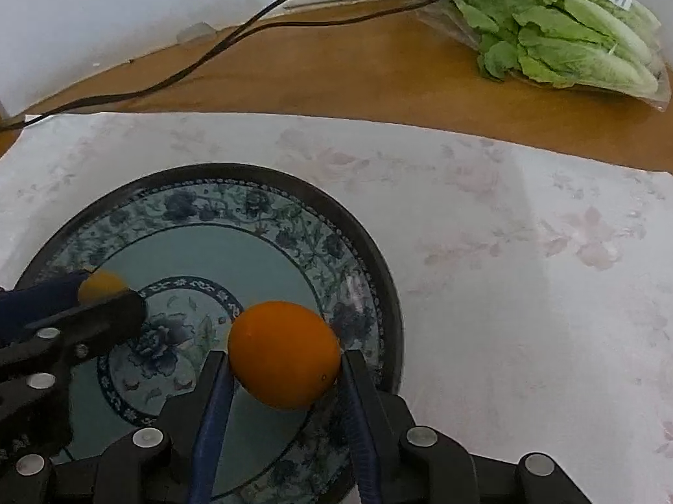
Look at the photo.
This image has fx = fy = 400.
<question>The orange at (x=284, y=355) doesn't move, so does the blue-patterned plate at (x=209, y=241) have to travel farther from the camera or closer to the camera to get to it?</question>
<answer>Closer</answer>
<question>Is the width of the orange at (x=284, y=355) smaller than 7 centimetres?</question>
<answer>Yes</answer>
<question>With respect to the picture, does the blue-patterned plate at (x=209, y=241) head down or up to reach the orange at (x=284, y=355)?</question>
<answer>Down</answer>
